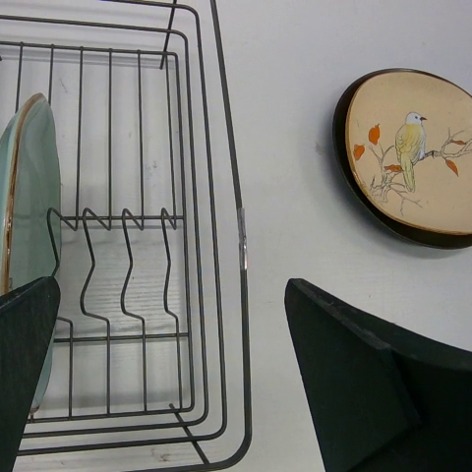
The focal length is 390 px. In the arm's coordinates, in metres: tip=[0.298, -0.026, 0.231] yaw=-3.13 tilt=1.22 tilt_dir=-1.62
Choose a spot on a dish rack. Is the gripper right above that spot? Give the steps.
Dish rack: pixel (148, 393)
Going straight down, the gripper lands at: (142, 335)
Offset right in the image: about 0.008 m
Offset up in the image: about -0.050 m
Image right, in the arm's axes = (cos(yaw), sin(yaw)) = (cos(-3.13), sin(-3.13)) = (-1.000, -0.012)
Image up, in the arm's axes = (-sin(yaw), cos(yaw)) = (0.012, -1.000)
Move = offset right * image right + offset up * image up = 0.008 * (-1.000, -0.012) + (-0.050) * (0.012, -1.000) = (-0.009, 0.050) m
Goal = tip + move = (0.298, -0.026) + (-0.009, 0.050) = (0.289, 0.024) m
Length of the move = sqrt((-0.009)^2 + 0.050^2) = 0.051 m
Lined up (within 0.02 m)? 0.051 >= 0.02, so no
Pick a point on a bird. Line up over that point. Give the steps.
Bird: pixel (411, 135)
Going straight down, the gripper lands at: (142, 335)
Offset right in the image: about 0.296 m
Offset up in the image: about 0.227 m
Image right, in the arm's axes = (cos(yaw), sin(yaw)) = (cos(-3.13), sin(-3.13)) = (-1.000, -0.012)
Image up, in the arm's axes = (-sin(yaw), cos(yaw)) = (0.012, -1.000)
Move = offset right * image right + offset up * image up = 0.296 * (-1.000, -0.012) + 0.227 * (0.012, -1.000) = (-0.293, -0.231) m
Goal = tip + move = (0.298, -0.026) + (-0.293, -0.231) = (0.005, -0.257) m
Length of the move = sqrt((-0.293)^2 + (-0.231)^2) = 0.373 m
Lined up already (within 0.02 m)? 0.373 >= 0.02, so no
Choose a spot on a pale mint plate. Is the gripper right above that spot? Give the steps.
Pale mint plate: pixel (0, 250)
Going straight down, the gripper lands at: (142, 335)
Offset right in the image: about -0.075 m
Offset up in the image: about 0.019 m
Image right, in the arm's axes = (cos(yaw), sin(yaw)) = (cos(-3.13), sin(-3.13)) = (-1.000, -0.012)
Image up, in the arm's axes = (-sin(yaw), cos(yaw)) = (0.012, -1.000)
Move = offset right * image right + offset up * image up = -0.075 * (-1.000, -0.012) + 0.019 * (0.012, -1.000) = (0.075, -0.018) m
Goal = tip + move = (0.298, -0.026) + (0.075, -0.018) = (0.373, -0.044) m
Length of the move = sqrt(0.075^2 + (-0.018)^2) = 0.077 m
Lined up (within 0.02 m)? 0.077 >= 0.02, so no
